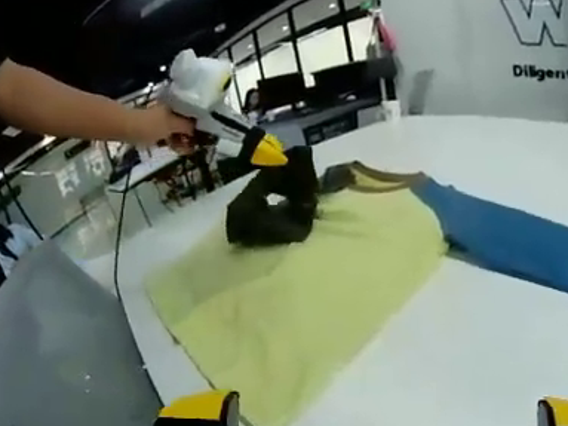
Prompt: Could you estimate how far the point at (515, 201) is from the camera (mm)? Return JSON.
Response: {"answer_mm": 335}

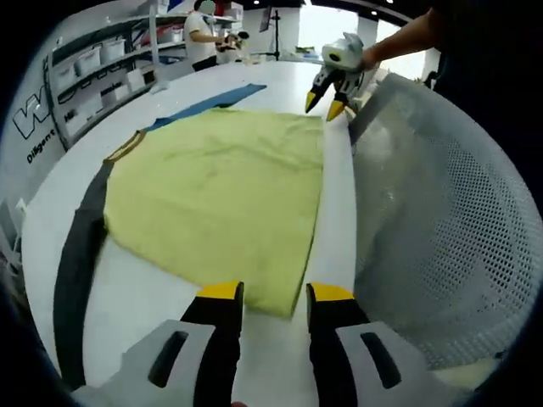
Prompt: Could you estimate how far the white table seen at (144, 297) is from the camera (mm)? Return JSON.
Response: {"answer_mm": 117}

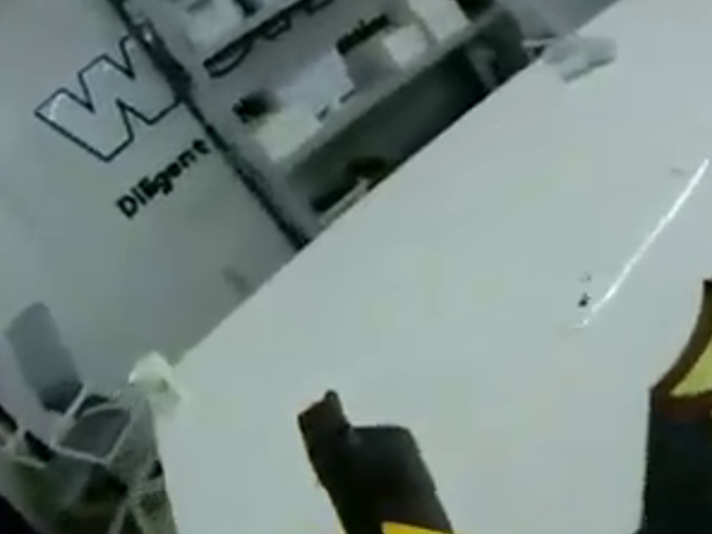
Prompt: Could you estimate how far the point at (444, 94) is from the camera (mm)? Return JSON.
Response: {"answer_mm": 2876}

